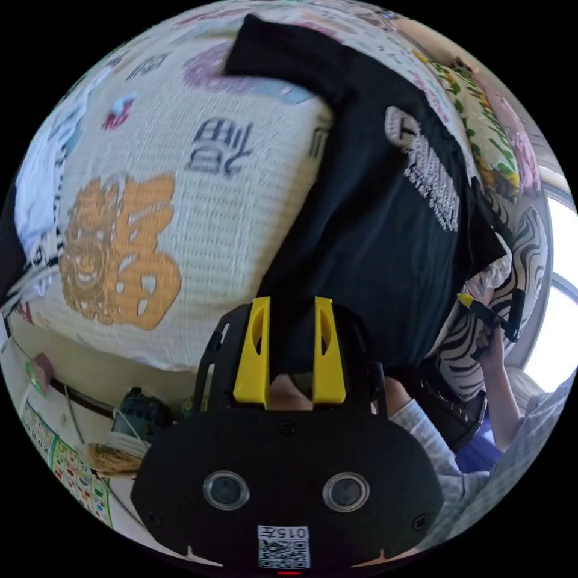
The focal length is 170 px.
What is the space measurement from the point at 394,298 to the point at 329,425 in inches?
12.46

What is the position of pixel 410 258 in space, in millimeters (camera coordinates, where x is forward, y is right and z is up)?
(283, 234, 73)

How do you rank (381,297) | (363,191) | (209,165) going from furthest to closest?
(381,297)
(363,191)
(209,165)

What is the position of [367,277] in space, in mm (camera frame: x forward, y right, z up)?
(258, 122, 29)

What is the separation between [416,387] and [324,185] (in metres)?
0.887

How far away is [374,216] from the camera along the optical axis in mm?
207

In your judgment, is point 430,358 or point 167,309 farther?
point 430,358

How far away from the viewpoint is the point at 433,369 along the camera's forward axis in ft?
1.896

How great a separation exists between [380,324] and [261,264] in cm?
25.9

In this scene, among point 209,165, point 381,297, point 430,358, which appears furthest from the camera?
point 430,358

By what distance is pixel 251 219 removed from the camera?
0.584 feet

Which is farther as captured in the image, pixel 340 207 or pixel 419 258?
pixel 419 258

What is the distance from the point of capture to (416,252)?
285 mm

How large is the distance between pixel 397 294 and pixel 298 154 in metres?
0.296

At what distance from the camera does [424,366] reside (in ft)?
2.056

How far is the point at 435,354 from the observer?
563 millimetres

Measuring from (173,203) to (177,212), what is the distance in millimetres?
12

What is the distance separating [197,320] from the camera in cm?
18.8

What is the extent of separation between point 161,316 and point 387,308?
370mm

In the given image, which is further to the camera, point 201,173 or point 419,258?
point 419,258

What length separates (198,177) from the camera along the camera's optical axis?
5.61 inches

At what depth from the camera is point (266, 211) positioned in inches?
7.09

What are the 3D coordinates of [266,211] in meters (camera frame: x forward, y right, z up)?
(0.180, -0.030, 0.097)
